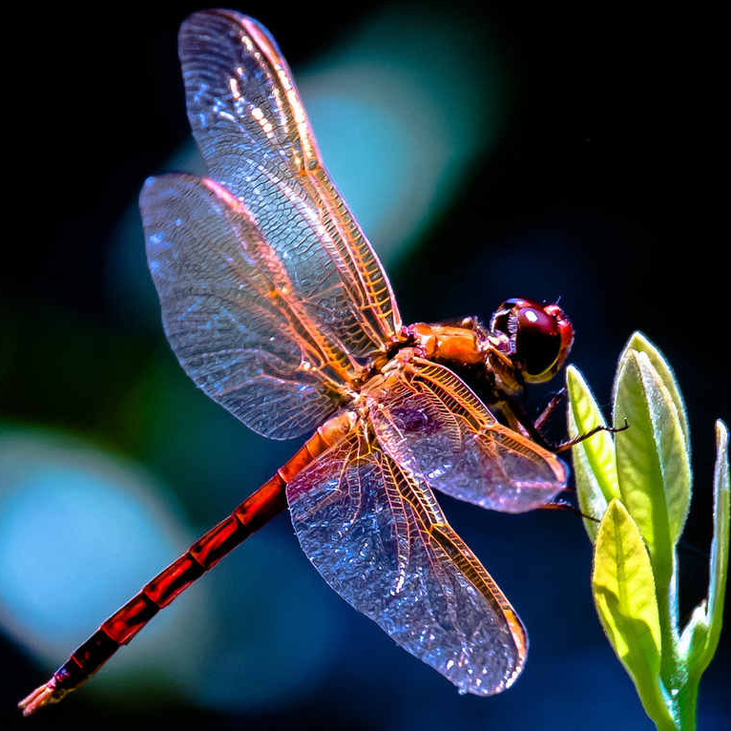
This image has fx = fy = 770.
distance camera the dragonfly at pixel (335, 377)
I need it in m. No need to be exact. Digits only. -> 0.06
